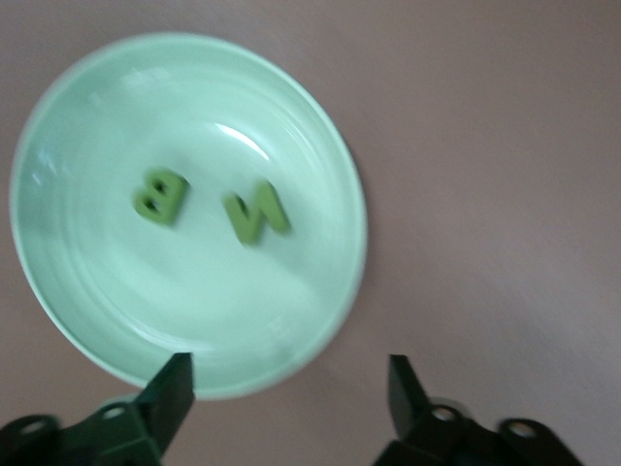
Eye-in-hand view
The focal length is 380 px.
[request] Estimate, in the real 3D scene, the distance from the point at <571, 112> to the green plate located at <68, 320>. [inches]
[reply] 12.3 in
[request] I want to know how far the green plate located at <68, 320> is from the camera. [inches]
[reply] 8.8 in
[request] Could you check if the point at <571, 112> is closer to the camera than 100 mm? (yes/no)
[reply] No
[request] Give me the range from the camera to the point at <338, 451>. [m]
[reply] 0.251 m
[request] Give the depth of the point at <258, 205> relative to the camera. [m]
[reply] 0.214 m
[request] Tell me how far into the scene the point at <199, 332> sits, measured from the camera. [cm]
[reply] 23.5 cm
